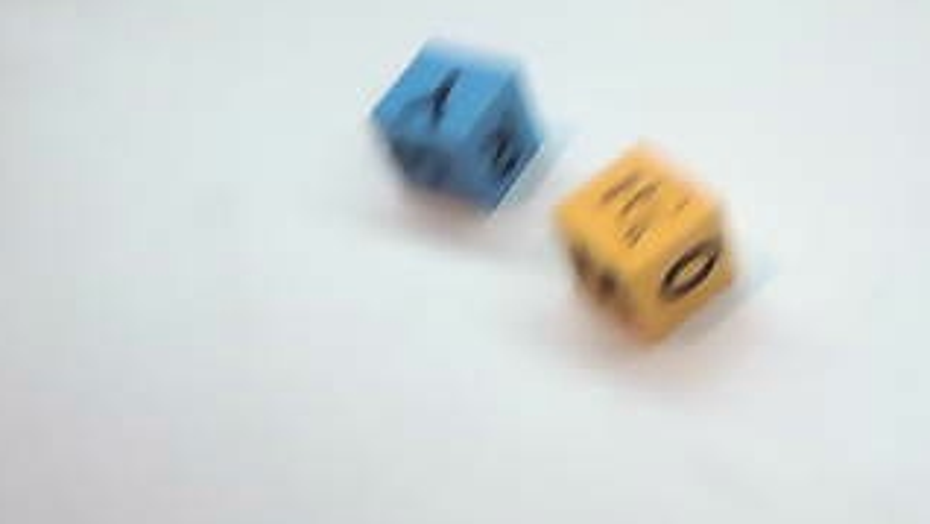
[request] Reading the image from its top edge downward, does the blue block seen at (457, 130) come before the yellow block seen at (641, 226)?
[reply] yes
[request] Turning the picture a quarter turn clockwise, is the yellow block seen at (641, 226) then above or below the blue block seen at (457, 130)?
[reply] below
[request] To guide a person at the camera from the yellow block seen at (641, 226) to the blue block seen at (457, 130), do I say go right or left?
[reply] left
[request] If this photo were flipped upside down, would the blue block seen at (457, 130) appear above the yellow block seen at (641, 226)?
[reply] no
